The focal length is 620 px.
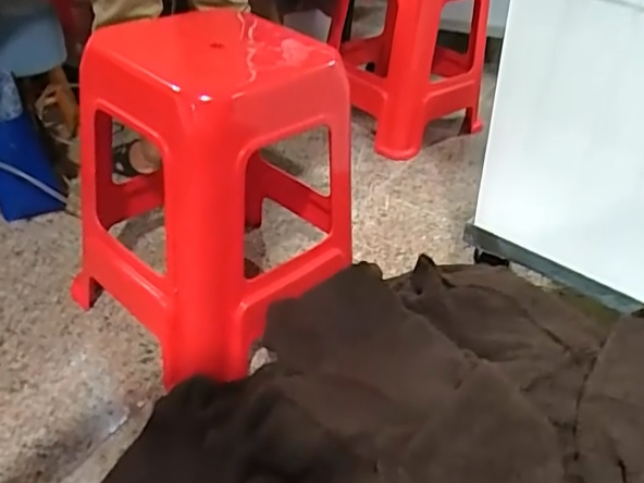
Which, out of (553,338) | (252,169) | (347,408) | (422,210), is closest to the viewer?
(347,408)

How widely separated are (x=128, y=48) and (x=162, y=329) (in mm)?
582

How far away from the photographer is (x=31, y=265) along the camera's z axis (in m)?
1.289

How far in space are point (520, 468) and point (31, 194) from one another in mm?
1203

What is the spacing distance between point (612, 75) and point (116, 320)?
0.944m

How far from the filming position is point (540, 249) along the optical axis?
109.7 cm

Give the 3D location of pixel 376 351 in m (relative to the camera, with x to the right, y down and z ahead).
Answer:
(0.079, 0.159, 0.894)

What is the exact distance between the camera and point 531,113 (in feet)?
3.422

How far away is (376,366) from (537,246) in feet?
1.383

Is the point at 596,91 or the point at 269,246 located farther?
the point at 269,246

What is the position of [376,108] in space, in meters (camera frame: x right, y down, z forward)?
(0.167, -0.403, 1.875)

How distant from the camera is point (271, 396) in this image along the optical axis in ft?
2.871

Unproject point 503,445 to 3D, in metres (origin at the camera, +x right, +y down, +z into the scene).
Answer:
(0.221, 0.248, 0.753)

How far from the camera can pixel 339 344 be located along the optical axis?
2.916ft

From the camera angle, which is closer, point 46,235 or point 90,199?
point 90,199

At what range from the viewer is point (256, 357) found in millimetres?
1118

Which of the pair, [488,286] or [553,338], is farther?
[488,286]

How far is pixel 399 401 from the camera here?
0.781 m

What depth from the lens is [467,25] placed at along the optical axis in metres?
2.157

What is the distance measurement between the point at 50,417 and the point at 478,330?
0.687 metres

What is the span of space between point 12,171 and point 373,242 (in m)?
0.788

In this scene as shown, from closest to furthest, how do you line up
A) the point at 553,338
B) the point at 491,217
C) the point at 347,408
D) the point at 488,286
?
the point at 347,408, the point at 553,338, the point at 488,286, the point at 491,217

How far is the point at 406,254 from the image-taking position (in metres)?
1.424
